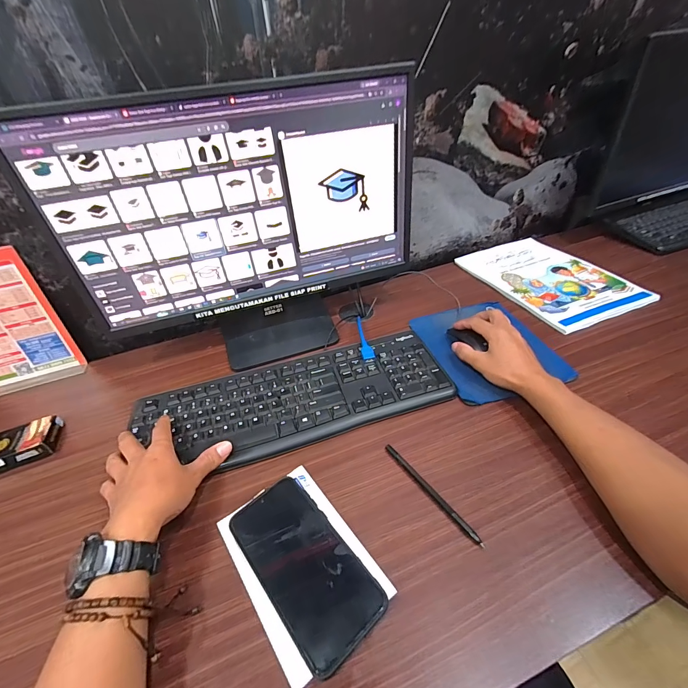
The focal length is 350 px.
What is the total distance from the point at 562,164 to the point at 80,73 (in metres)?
0.895

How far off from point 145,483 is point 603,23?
3.378 feet

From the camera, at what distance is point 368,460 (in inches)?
16.28

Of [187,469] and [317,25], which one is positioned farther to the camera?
[317,25]

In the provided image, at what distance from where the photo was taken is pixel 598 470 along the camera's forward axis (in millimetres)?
345

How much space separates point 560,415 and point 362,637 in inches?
11.76

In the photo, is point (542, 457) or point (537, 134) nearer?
point (542, 457)

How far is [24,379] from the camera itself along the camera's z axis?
59.3cm

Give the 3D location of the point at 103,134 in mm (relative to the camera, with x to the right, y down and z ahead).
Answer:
(-273, -238, 392)

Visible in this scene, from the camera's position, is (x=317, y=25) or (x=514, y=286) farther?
(x=514, y=286)

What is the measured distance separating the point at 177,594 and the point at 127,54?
0.622m

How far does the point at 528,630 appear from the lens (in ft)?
0.937

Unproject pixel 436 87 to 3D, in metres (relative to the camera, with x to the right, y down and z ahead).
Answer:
(0.158, -0.440, 0.591)

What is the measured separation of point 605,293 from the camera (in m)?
0.623

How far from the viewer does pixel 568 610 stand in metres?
0.293

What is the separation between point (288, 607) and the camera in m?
0.297

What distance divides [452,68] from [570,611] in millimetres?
748

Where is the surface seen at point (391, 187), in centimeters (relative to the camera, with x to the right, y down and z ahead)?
(7.4, -24.0, 53.1)

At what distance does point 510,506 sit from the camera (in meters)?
0.359

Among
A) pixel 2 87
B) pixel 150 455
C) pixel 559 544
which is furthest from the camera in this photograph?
pixel 2 87

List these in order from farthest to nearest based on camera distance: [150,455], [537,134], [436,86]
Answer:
1. [537,134]
2. [436,86]
3. [150,455]

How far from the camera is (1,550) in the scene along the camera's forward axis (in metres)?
0.375

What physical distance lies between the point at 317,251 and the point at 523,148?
0.520 metres
